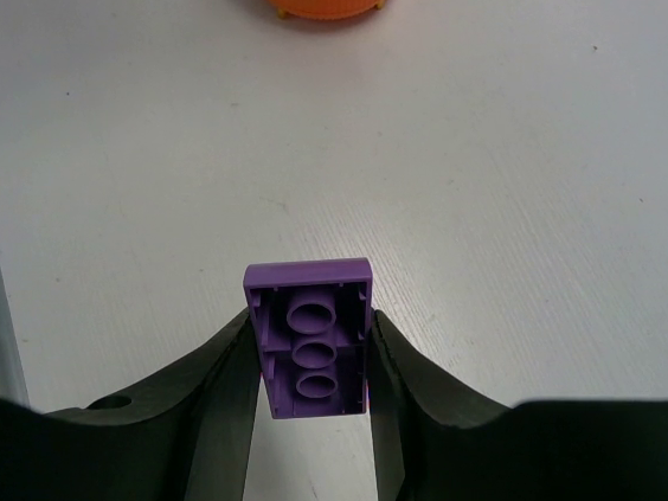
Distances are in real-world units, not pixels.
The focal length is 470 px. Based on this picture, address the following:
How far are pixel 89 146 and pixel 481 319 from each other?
0.333 metres

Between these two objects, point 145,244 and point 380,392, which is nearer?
point 380,392

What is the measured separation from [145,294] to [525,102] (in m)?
0.350

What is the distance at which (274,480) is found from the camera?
11.62 inches

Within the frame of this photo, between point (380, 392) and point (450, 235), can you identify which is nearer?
point (380, 392)

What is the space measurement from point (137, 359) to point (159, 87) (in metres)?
0.225

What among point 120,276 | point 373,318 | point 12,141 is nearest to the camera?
point 373,318

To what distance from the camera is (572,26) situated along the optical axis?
0.437m

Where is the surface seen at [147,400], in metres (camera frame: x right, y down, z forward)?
(-0.031, 0.025, 0.075)

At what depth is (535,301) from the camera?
345 mm

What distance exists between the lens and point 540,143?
1.286ft

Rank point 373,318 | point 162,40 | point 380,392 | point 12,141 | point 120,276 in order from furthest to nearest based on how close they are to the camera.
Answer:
point 162,40, point 12,141, point 120,276, point 373,318, point 380,392

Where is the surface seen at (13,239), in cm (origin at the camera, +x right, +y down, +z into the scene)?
(-23.8, -0.8, 34.2)

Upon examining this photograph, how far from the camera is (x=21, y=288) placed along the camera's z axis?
330 millimetres

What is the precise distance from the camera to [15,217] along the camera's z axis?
348mm

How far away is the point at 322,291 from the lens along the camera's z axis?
0.410 ft

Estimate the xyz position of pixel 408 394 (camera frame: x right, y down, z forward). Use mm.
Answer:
(13, 25, 80)

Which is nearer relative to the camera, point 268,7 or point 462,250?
point 462,250

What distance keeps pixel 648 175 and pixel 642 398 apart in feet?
0.606

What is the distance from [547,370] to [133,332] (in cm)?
29.6

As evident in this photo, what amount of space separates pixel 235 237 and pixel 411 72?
0.212 meters

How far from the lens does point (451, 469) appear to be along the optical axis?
0.051 m

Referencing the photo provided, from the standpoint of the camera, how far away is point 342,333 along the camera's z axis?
0.137 metres
